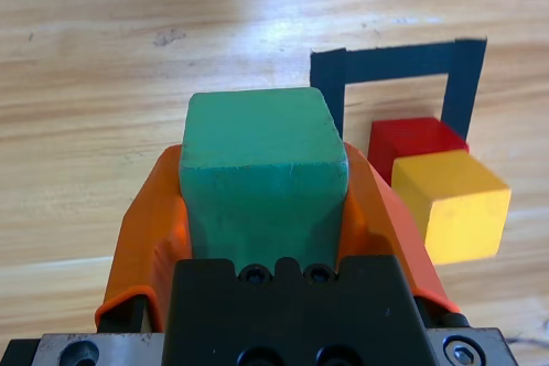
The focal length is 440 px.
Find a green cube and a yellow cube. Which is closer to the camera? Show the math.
Green cube: pixel (262, 170), depth ≈ 10.4 cm
Yellow cube: pixel (452, 203), depth ≈ 19.7 cm
Depths: 10.4 < 19.7
Answer: green cube
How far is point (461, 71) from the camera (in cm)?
25.3
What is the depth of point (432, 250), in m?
0.208
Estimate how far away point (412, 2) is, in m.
0.232
